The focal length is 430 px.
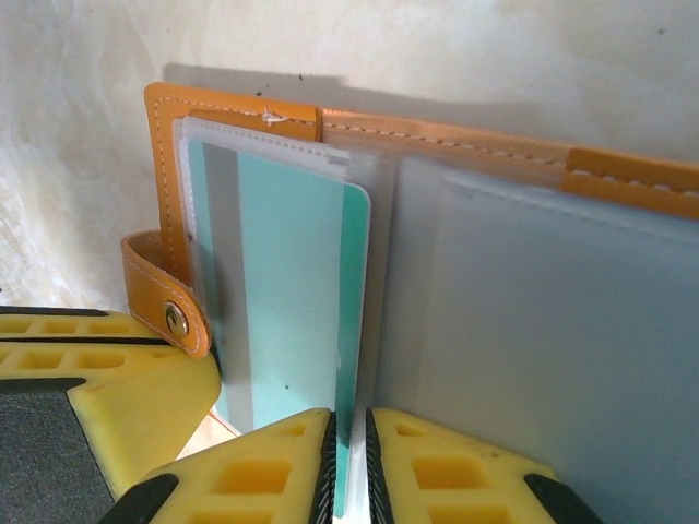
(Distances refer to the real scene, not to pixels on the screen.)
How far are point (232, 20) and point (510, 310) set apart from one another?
0.08 metres

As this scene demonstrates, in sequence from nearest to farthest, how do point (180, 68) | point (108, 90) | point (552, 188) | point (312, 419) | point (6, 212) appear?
point (552, 188) < point (312, 419) < point (180, 68) < point (108, 90) < point (6, 212)

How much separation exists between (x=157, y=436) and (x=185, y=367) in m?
0.02

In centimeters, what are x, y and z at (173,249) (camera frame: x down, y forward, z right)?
(-0.5, 12.0, -4.9)

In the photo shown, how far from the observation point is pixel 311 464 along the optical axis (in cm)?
6.7

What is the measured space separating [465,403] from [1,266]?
30.6cm

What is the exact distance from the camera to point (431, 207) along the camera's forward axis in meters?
0.07

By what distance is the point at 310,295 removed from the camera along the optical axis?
88mm

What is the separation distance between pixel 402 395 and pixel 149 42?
10.9 cm

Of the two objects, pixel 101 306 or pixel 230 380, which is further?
pixel 101 306

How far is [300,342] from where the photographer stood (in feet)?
0.31

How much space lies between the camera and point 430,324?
0.08 metres

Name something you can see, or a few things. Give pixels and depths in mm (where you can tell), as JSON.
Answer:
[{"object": "teal credit card", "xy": [289, 284], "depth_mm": 91}, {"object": "clear sleeve", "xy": [202, 143]}, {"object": "frosted sleeves", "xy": [546, 329], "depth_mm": 64}]

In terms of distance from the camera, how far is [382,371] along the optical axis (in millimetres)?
87

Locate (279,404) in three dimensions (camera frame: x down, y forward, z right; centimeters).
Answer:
(3.5, 10.8, -1.8)

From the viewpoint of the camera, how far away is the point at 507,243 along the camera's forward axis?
2.55 inches

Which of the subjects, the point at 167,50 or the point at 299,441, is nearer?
the point at 299,441

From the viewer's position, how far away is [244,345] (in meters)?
0.11
